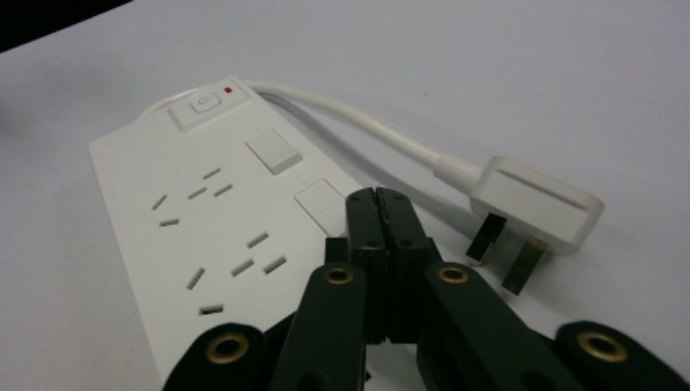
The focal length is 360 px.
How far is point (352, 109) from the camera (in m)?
0.16
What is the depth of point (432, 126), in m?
0.18
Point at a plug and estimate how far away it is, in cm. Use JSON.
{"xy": [539, 206], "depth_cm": 10.4}
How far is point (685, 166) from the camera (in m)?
0.14
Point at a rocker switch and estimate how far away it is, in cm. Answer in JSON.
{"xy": [321, 202], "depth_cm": 12.6}
